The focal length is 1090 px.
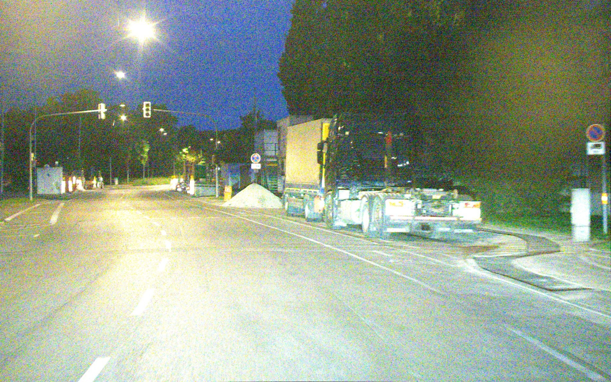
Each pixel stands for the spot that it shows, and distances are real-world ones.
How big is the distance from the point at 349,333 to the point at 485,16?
3119 centimetres

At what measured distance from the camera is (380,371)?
885 cm

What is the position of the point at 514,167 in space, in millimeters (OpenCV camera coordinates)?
(7302, -680, 37735)

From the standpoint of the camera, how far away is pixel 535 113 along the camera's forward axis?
37.2 meters

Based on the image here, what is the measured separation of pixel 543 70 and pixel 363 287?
24.5 m

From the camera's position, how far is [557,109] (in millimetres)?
36601

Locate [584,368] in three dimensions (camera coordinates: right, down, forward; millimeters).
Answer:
(2417, 1549, 9385)

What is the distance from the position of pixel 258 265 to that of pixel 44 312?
23.3 ft

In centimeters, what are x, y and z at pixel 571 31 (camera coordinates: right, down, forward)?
(980, -568, 3995)

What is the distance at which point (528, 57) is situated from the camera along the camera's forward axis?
129 ft

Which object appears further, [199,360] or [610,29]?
[610,29]

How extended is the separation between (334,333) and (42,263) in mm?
12946

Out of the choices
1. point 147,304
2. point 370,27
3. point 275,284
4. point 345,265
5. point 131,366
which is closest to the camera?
point 131,366

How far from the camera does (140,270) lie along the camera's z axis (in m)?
19.5

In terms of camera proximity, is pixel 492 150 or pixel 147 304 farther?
pixel 492 150

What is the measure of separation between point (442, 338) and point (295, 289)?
518cm

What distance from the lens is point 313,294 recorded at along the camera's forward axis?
14939 millimetres

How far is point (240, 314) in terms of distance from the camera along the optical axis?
1271cm

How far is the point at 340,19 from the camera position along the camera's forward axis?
7595 cm

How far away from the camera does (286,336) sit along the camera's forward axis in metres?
10.8

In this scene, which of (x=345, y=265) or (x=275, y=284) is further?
(x=345, y=265)

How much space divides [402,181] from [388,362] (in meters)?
25.1

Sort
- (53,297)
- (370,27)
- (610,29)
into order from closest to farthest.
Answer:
(53,297)
(610,29)
(370,27)
